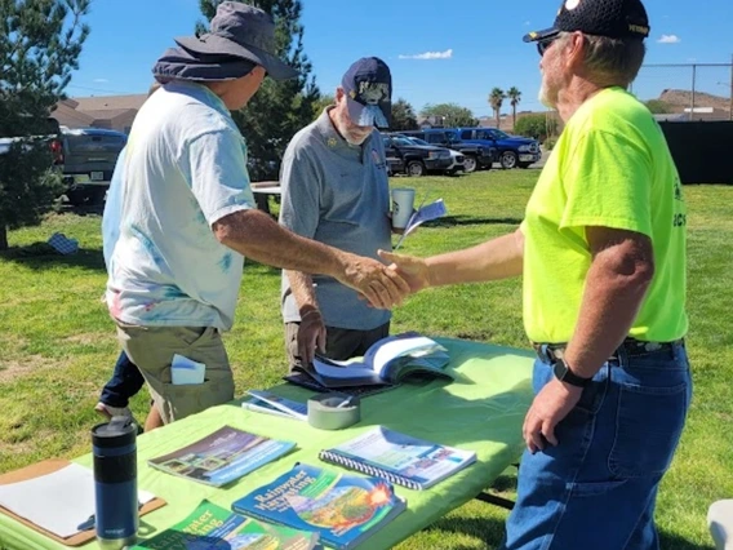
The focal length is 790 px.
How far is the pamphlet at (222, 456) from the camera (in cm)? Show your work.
Edges: (149, 464), (295, 444)
Physical size ≈ 37.0 cm
Size in pixels = √((295 − 149)² + (464 − 444)²) = 147 px
Distance from the camera = focal length × physical size ÷ size in pixels = 790 × 37.0 ÷ 147 = 198.8 cm
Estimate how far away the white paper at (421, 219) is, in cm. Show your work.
Edges: (394, 248), (446, 211)
Physical size ≈ 24.4 cm
Size in pixels = √((446 − 394)² + (248 − 211)²) = 64 px
Distance from the camera = focal length × physical size ÷ size in pixels = 790 × 24.4 ÷ 64 = 301.2 cm
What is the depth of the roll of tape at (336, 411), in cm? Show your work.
Edges: (307, 411), (360, 411)
Physical size ≈ 14.8 cm
Size in pixels = 360 − 307 = 53 px
Distance from the camera = focal length × physical size ÷ size in pixels = 790 × 14.8 ÷ 53 = 220.6 cm
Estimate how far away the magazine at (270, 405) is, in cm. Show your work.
Edges: (242, 402), (307, 415)
Physical size ≈ 19.9 cm
Size in pixels = √((307 − 242)² + (415 − 402)²) = 66 px
Distance from the camera = focal length × physical size ÷ size in pixels = 790 × 19.9 ÷ 66 = 238.2 cm
